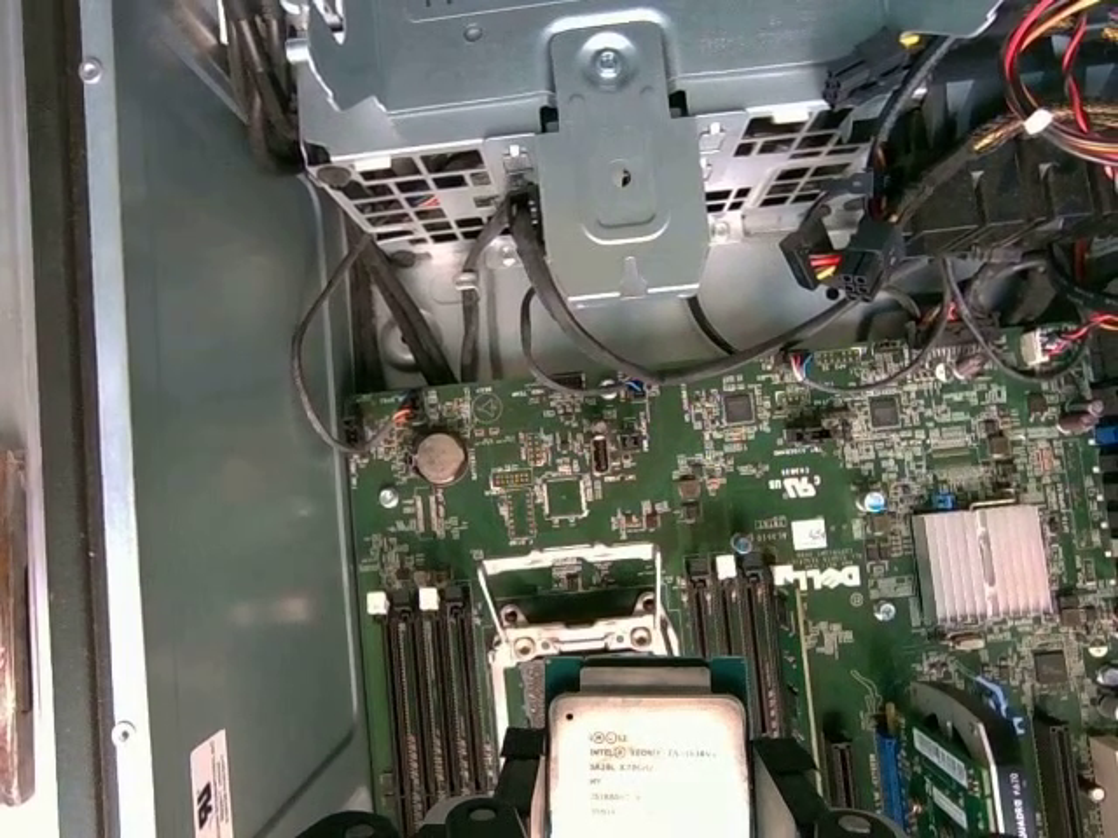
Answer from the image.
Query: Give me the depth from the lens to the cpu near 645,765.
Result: 14.6 cm
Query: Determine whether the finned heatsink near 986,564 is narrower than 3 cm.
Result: no
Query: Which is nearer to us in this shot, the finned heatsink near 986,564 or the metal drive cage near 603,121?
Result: the metal drive cage
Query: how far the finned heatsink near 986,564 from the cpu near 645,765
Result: 18.8 cm
